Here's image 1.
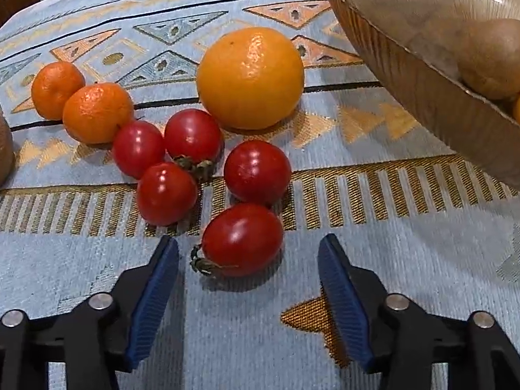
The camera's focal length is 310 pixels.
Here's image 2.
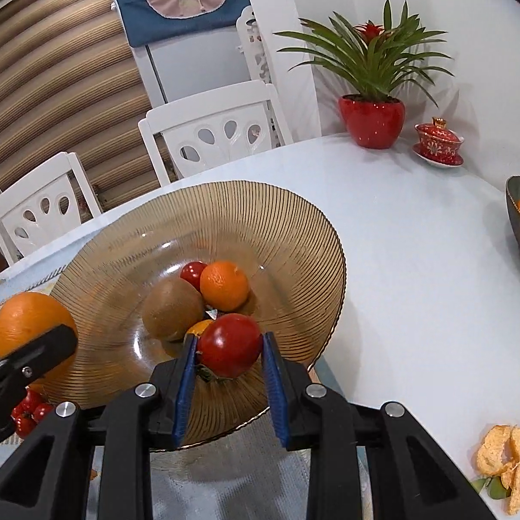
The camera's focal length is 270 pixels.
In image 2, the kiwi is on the left.
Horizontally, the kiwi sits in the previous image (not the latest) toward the right.
